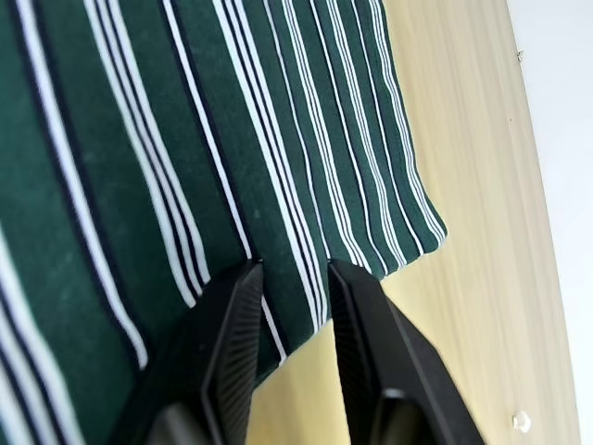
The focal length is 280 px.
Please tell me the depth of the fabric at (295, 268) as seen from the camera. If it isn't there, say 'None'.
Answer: approximately 0.11 m
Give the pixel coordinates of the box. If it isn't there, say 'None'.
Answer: None
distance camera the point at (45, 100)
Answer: approximately 0.07 m
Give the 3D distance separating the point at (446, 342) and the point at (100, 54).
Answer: approximately 0.23 m
